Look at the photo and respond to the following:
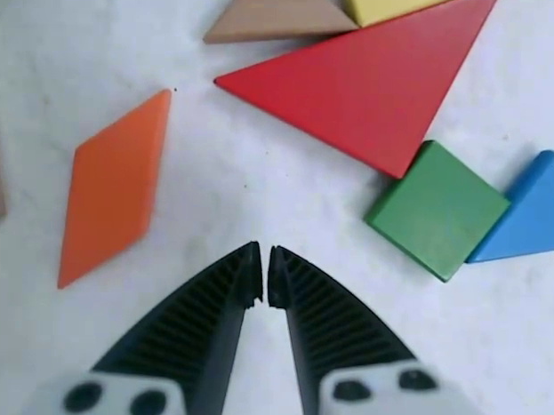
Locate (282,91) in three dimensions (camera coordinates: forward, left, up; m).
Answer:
(0.123, -0.002, 0.035)

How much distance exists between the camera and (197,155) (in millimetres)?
133

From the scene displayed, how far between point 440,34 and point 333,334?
0.095 metres

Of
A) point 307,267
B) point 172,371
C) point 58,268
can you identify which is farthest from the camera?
point 58,268

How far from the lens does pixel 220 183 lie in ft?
0.442

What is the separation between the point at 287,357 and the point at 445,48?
0.114 m

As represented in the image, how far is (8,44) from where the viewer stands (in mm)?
127

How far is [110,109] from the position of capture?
0.131 metres

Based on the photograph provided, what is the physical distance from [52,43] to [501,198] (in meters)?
0.152

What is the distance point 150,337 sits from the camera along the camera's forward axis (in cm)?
9.1

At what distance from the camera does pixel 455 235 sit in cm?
13.2

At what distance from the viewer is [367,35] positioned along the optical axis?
0.399 feet

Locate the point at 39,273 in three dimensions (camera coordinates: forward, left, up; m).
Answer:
(0.137, 0.080, -0.022)

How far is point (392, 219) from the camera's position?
5.12 inches

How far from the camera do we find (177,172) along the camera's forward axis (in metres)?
0.134

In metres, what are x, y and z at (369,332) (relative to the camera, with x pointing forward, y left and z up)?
(0.093, -0.021, -0.029)

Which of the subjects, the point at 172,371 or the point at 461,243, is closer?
the point at 172,371

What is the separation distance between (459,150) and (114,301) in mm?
128

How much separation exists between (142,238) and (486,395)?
136 mm

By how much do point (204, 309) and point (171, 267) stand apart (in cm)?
4.3

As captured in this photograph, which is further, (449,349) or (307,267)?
(449,349)

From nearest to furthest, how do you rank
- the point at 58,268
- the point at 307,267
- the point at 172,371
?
the point at 172,371
the point at 307,267
the point at 58,268

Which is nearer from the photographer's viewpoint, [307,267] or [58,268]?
[307,267]
